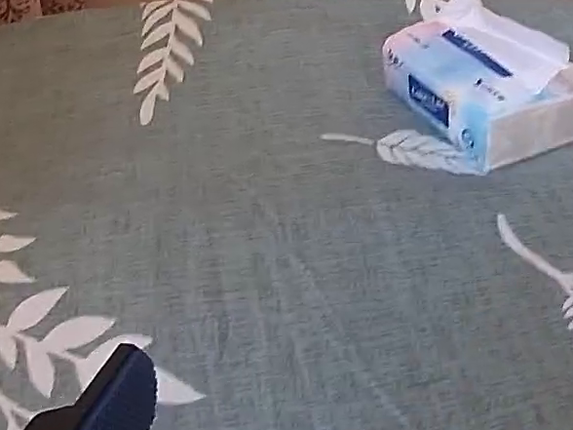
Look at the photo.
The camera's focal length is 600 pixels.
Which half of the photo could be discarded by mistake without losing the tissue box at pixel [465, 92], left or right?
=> left
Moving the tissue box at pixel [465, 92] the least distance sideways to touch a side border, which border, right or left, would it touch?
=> right
